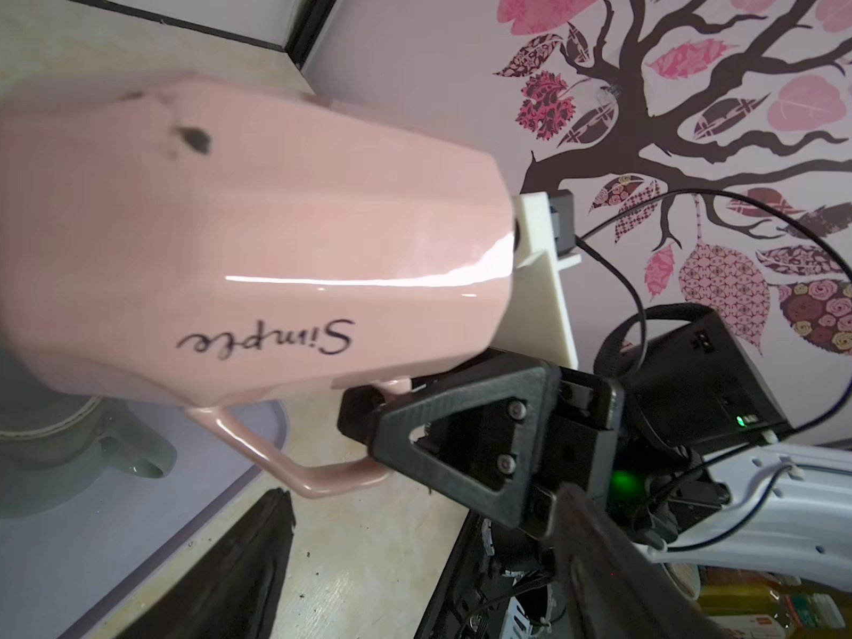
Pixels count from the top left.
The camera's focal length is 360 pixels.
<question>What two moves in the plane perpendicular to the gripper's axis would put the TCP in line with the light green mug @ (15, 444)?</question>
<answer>The in-plane displacement from the gripper axis to the light green mug @ (15, 444) amounts to 6.7 in left and 1.2 in down.</answer>
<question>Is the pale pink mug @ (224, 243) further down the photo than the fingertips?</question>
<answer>No.</answer>
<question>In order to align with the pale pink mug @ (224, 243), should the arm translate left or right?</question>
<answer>It's left for the pale pink mug @ (224, 243).</answer>
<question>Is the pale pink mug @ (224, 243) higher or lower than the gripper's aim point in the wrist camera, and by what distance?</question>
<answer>The pale pink mug @ (224, 243) is 2.7 in up.</answer>
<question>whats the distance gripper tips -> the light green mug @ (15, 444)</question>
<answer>7.1 in away.</answer>
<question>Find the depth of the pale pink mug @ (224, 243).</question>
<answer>Roughly 2.4 in from the viewpoint.</answer>
